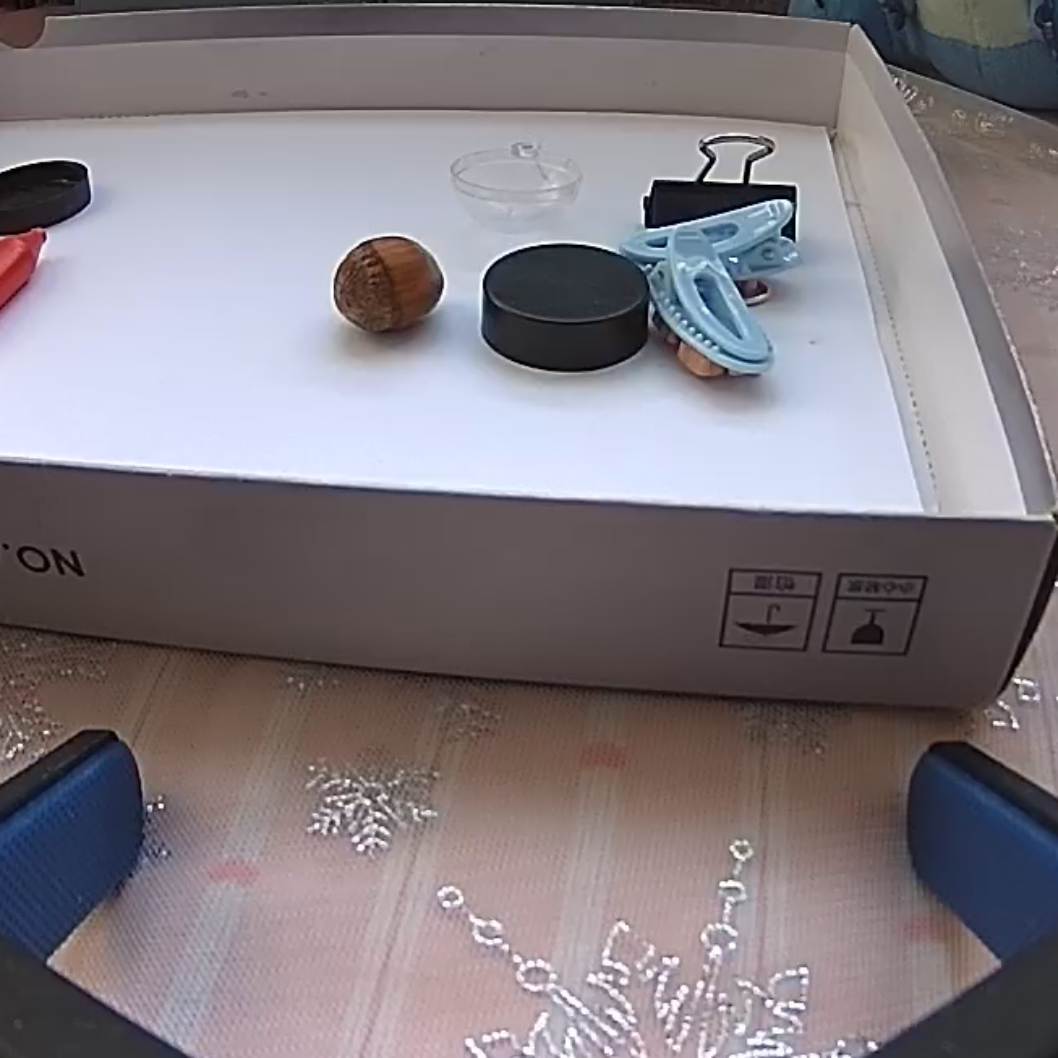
(1) Which direction word would guide someone correctly about where the black binder clip @ (718, 193) is relative to the shallow grey box lid, right or left?
Solution: Right.
(2) Does nudging the black binder clip @ (718, 193) on its right side, as the camera sees it, move it closer or farther, relative to the shallow grey box lid?
Solution: Closer.
(3) Cutting a taut straight cable from the camera to each object, which object, the black cap @ (564, 308) or the shallow grey box lid, gets the longer cable?
Solution: The black cap.
(4) Suppose a radar at the camera lens pinged once. Would the echo off the shallow grey box lid arrive before the echo off the black binder clip @ (718, 193)?
Solution: Yes.
